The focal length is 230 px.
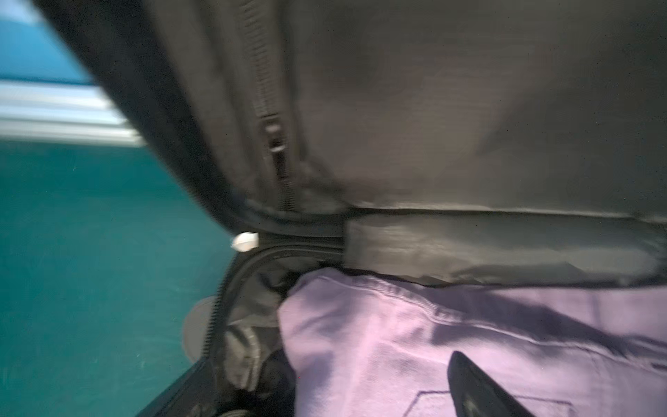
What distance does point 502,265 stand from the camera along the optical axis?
16.0 centimetres

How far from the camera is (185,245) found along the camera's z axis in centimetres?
24.4

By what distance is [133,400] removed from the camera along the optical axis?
0.198 meters

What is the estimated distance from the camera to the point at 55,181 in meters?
0.256

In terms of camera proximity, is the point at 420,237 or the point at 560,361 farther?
the point at 560,361

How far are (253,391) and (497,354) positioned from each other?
7.26 inches

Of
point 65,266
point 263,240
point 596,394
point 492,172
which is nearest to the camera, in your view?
point 492,172

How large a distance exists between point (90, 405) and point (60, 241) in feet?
0.499

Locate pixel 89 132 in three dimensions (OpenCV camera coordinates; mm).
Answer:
(-224, -65, 214)

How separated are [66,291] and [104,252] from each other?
45 mm

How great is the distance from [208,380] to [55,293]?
0.863 ft

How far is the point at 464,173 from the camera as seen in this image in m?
0.123

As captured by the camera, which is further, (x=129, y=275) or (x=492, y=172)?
(x=129, y=275)

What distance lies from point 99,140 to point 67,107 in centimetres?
3.0

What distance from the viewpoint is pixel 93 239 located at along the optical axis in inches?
9.43

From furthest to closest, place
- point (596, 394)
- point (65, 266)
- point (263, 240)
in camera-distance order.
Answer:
point (65, 266)
point (596, 394)
point (263, 240)

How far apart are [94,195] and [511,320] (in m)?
0.430

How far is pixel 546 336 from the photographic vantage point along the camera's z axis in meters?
0.186

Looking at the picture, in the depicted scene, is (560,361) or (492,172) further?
(560,361)

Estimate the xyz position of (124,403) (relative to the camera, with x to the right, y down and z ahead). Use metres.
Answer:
(-0.185, 0.161, 0.197)

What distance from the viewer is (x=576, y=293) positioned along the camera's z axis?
0.195 m

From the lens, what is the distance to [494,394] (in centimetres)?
6.6

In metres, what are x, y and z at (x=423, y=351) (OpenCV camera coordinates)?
(0.071, 0.106, 0.182)
